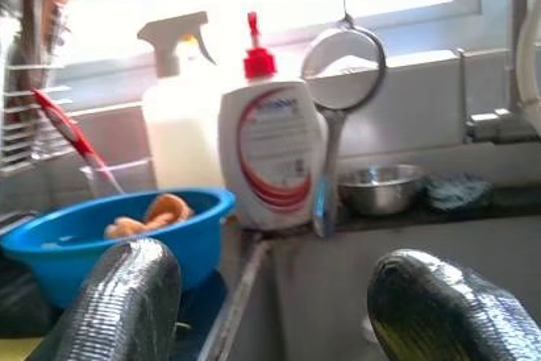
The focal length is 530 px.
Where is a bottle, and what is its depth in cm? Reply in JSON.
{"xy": [271, 129], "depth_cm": 47.0}
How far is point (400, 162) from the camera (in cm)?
51.6
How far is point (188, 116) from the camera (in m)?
0.500
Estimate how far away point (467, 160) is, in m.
0.498
